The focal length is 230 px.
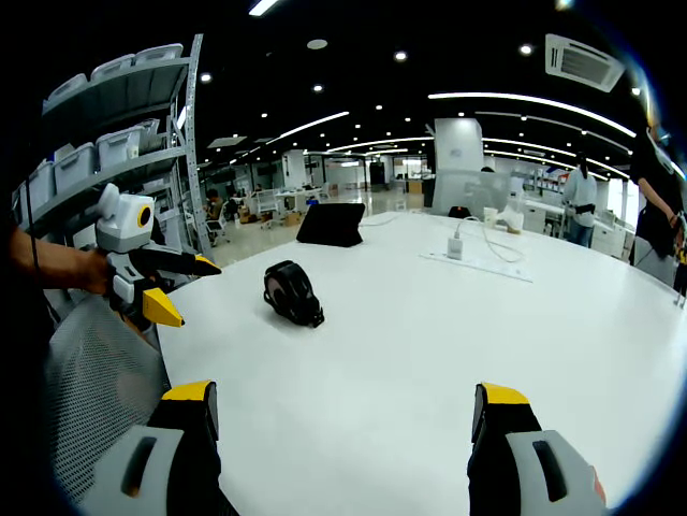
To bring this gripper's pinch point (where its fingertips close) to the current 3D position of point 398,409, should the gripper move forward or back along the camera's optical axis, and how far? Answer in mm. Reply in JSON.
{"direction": "forward", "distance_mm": 65}

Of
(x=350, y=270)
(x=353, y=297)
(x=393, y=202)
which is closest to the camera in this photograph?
(x=353, y=297)

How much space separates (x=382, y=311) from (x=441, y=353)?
123 millimetres

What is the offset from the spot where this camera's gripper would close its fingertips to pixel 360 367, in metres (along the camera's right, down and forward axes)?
(0.012, 0.046, 0.124)

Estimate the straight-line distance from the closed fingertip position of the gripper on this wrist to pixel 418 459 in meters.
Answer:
0.109

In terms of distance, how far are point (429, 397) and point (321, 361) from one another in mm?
134

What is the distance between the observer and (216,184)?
4.976 meters

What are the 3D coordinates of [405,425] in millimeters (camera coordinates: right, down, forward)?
(54, 139, 172)

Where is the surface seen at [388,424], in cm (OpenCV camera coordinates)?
(3.9, 13.9, 17.6)

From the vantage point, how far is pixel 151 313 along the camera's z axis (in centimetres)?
14.7

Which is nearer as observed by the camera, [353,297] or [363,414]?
[363,414]

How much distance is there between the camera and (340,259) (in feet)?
1.877

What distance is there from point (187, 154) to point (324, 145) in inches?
196.76

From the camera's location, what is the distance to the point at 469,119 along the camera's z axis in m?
3.919

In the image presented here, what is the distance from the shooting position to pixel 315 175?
509.5 centimetres

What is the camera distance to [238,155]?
4936 millimetres

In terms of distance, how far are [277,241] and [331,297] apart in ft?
11.090

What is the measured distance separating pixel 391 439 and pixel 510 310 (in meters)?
0.290

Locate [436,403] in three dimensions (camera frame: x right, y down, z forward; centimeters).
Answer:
(9.0, 12.9, 18.8)

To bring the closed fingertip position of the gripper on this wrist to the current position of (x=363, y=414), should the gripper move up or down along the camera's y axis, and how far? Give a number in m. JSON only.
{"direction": "down", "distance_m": 0.073}

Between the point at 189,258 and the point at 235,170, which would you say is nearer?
the point at 189,258

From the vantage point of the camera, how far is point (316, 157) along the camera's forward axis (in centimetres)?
496.6

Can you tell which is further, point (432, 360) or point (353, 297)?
point (353, 297)

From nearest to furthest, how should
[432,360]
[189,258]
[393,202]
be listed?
1. [432,360]
2. [189,258]
3. [393,202]

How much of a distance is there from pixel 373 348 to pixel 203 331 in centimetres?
28.5

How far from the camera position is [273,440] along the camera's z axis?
0.163 metres

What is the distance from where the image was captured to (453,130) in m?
4.248
